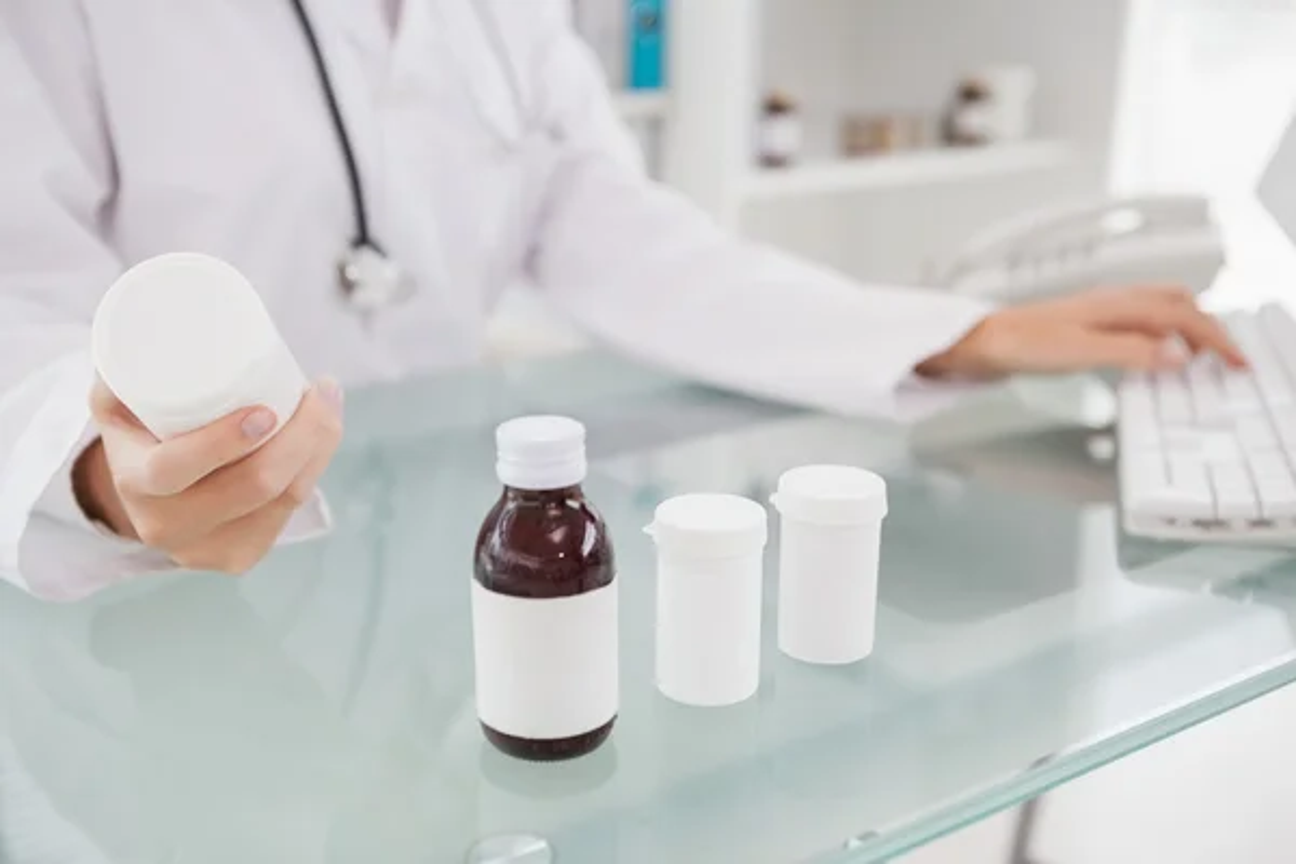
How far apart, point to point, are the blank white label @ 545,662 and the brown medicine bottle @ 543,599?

0.02 m

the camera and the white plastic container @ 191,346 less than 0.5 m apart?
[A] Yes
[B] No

B

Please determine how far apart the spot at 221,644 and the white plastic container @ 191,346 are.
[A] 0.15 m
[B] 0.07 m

A

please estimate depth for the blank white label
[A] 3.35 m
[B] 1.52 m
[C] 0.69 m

C

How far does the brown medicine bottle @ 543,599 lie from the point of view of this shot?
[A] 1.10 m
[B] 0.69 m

B

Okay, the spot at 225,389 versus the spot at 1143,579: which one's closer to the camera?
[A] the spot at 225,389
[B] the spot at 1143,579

A

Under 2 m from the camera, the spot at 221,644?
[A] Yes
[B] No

A

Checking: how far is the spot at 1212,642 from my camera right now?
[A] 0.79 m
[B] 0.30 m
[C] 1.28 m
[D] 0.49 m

A

